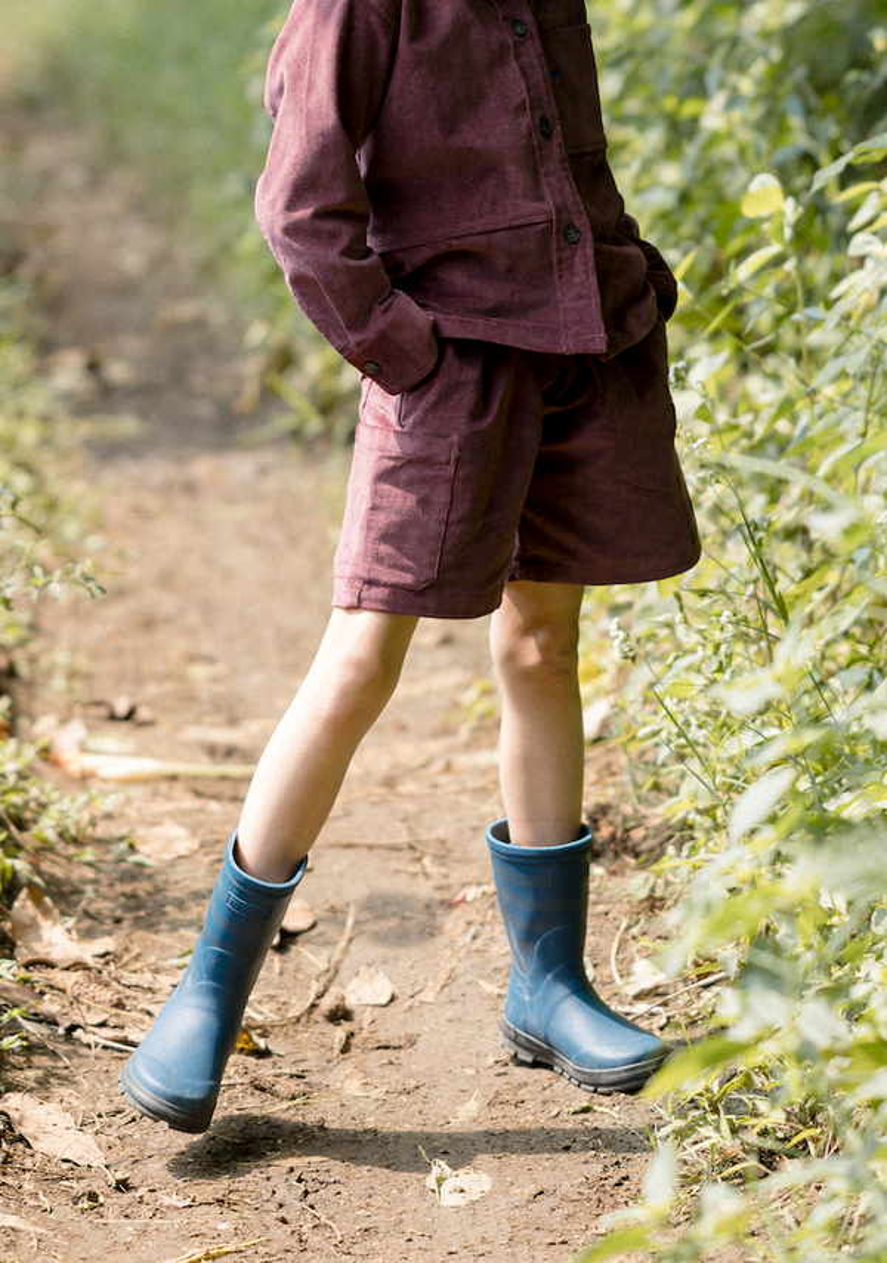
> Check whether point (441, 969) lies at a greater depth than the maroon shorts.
yes
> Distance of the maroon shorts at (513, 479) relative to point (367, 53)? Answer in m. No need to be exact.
0.3 m
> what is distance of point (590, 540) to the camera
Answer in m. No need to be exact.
1.5 m
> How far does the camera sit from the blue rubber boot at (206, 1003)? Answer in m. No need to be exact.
1.5 m
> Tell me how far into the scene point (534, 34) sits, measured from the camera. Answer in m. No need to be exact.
1.4 m
